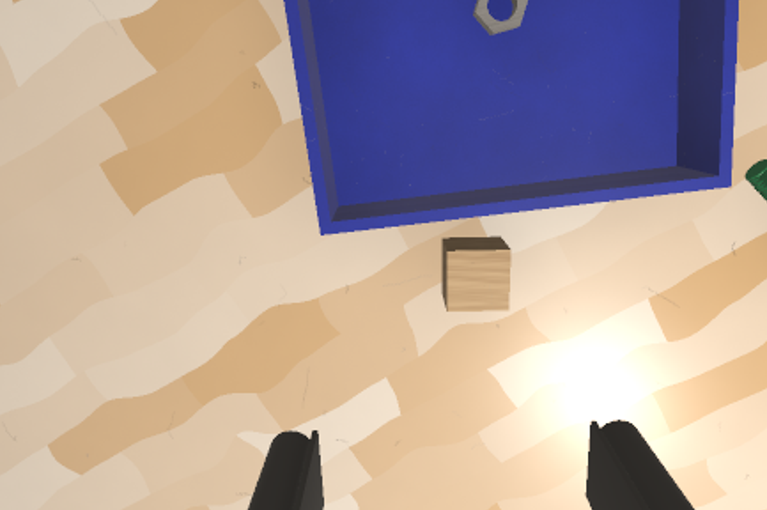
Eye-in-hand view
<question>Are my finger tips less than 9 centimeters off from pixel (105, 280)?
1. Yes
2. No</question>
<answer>2. No</answer>
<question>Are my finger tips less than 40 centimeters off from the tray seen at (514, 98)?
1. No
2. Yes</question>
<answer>2. Yes</answer>
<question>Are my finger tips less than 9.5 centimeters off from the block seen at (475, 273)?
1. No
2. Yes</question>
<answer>1. No</answer>
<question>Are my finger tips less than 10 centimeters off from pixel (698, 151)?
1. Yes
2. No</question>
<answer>2. No</answer>
